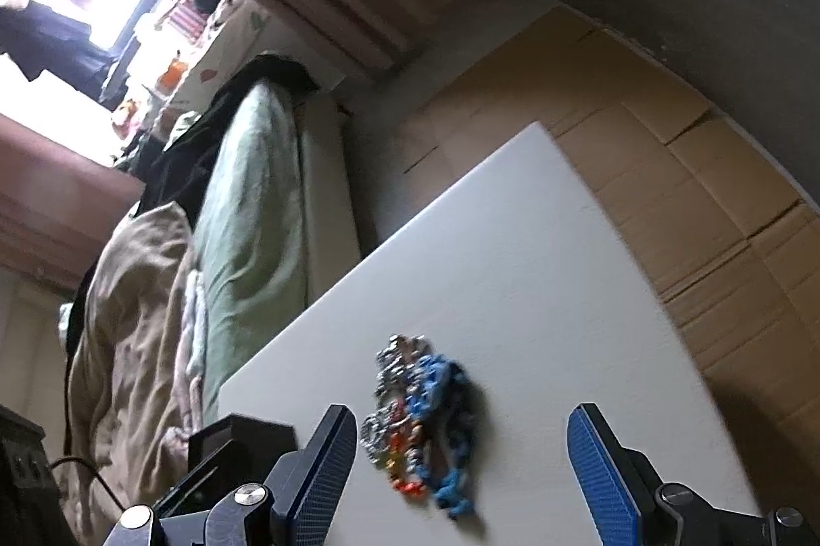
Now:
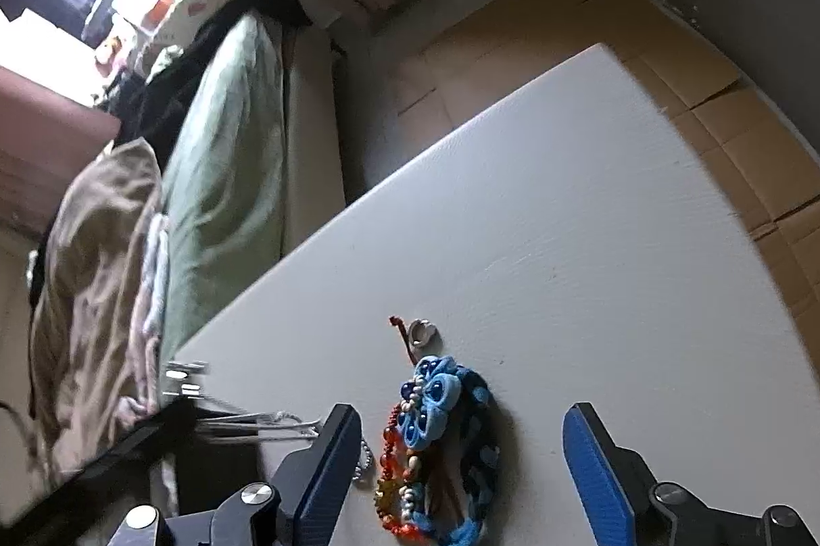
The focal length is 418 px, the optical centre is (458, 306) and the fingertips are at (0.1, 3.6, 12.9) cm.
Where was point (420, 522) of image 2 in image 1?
[421, 472]
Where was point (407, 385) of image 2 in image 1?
[411, 376]
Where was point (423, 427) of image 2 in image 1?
[426, 401]
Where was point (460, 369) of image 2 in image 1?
[447, 360]
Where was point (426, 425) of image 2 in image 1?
[429, 399]
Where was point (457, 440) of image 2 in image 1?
[444, 410]
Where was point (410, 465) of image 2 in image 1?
[414, 433]
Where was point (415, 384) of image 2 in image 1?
[417, 374]
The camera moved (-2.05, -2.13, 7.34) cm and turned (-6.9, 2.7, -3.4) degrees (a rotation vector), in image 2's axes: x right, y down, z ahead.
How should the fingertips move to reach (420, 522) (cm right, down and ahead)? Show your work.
In image 1: (421, 472)
Lens distortion: too large to triangulate
Estimated depth: about 14.3 cm
Right of the camera: about -1.5 cm
Down from the camera: about 8.2 cm
Offset = (right, down, depth) - fingertips = (-1.5, 8.2, 14.3) - (0.1, 3.6, 12.9) = (-1.6, 4.6, 1.4) cm
If I closed now, would that point be between the fingertips? no
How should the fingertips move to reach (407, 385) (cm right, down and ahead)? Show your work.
In image 1: (411, 376)
Lens distortion: small
Corrected for the turn = (411, 376) rotated by (6.9, -2.7, 3.4) degrees = (389, 322)
Parallax in y = 322 - 385 = -63 px
Pixels from centre = 322 - 306 = 16 px
Depth = (focal length * move down - pixels from centre * move ahead) / parallax = (418 * (-2.13) - 16 * 7.34) / (-63) = (-890.34 - 117.44) / (-63) = -1007.78 / (-63) = 16.0 cm
Right of the camera = (x - centre x) * depth / focal length = (407 - 458) * 16.0 / 418 = -2.0 cm
Down from the camera = (y - centre y) * depth / focal length = (385 - 306) * 16.0 / 418 = 3.0 cm
Offset = (right, down, depth) - fingertips = (-2.0, 3.0, 16.0) - (0.1, 3.6, 12.9) = (-2.1, -0.6, 3.1) cm
If I closed now, would that point be between the fingertips? no
